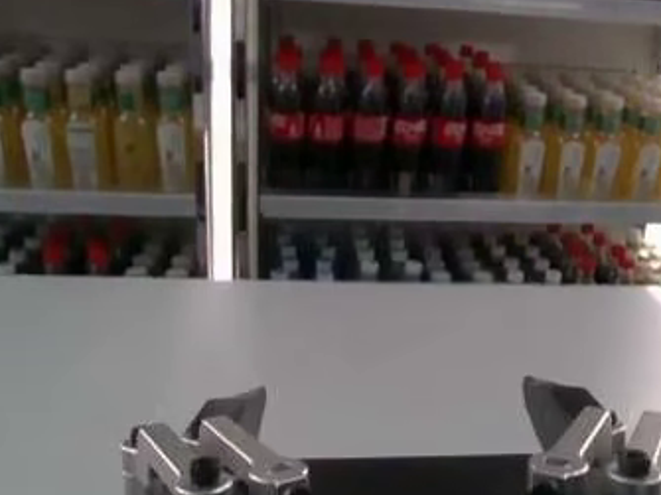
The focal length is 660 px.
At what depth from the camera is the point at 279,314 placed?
0.564 m

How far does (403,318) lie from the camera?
565 millimetres

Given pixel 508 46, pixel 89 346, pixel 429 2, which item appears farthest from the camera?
pixel 508 46

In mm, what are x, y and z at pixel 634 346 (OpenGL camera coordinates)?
(258, -84, -533)

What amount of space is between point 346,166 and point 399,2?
28.6 centimetres

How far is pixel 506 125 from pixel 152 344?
82.2 cm

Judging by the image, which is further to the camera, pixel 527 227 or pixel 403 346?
pixel 527 227

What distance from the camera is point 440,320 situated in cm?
56.8

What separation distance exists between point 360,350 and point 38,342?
244 millimetres

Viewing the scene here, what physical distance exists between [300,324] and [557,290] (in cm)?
26.3

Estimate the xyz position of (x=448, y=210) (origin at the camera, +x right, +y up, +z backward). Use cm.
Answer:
(21.1, 6.6, -114.7)

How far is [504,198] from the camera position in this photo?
1.162 metres

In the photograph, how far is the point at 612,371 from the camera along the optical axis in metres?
0.494

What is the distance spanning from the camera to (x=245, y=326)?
54.3 cm

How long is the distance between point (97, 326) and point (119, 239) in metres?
0.788

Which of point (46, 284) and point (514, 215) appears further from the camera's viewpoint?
point (514, 215)

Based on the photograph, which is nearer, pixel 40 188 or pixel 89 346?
pixel 89 346

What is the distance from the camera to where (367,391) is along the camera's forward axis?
0.460 meters

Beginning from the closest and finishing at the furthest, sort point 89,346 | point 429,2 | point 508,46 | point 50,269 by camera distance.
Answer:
point 89,346, point 429,2, point 50,269, point 508,46

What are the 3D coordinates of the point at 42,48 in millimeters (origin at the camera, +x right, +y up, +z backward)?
(-551, 382, -1307)

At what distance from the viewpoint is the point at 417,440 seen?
409 mm

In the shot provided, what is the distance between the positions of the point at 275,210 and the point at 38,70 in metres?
0.441

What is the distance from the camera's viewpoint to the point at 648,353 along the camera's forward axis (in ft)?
1.716
